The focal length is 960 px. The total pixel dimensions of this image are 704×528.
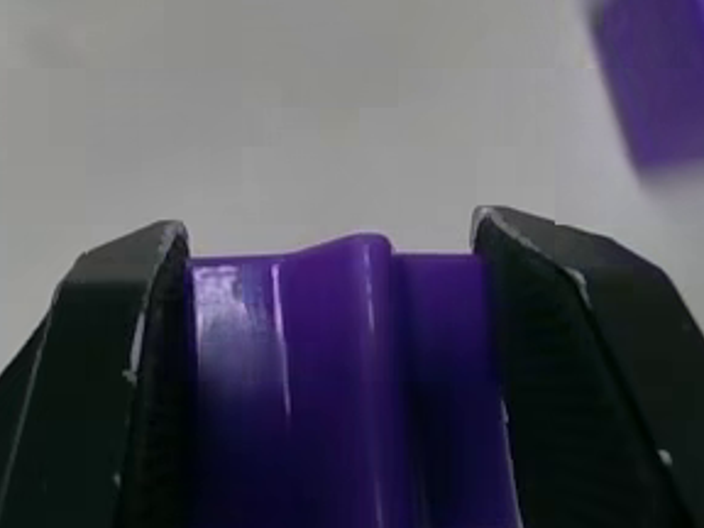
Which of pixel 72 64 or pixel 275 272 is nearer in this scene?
pixel 275 272

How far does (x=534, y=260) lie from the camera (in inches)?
3.29

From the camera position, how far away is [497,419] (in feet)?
0.309

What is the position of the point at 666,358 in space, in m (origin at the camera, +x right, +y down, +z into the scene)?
(0.022, 0.006, 0.070)

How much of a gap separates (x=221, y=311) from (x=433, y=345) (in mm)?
20

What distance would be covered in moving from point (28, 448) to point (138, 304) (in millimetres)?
15

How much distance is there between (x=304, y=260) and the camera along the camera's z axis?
9.1 cm

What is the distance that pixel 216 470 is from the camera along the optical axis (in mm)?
90

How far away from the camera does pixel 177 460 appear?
0.271 feet

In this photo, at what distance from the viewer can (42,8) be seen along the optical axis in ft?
0.453

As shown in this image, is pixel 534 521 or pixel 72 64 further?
pixel 72 64

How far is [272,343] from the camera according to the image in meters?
0.091

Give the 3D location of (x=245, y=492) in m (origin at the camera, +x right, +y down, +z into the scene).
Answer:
(-0.010, 0.021, 0.090)

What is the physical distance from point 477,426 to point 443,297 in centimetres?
1.3

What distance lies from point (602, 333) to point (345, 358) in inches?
0.97

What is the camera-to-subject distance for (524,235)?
8.8 centimetres

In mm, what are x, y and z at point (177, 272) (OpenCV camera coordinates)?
(-17, 1, 90)

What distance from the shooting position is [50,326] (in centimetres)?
7.1
